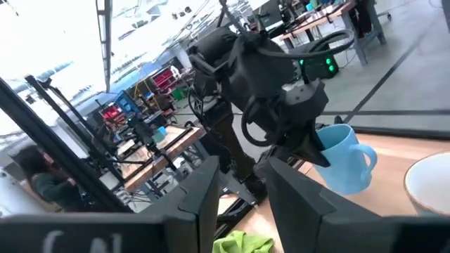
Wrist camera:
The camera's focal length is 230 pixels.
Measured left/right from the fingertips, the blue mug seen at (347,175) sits 195 mm to the right.
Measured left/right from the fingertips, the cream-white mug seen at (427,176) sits 214 mm to the right.
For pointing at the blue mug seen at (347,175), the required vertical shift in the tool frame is down.
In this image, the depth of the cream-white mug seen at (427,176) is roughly 252 mm.
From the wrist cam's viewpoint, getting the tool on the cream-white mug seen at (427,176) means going down.
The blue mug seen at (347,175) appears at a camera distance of 383 mm.
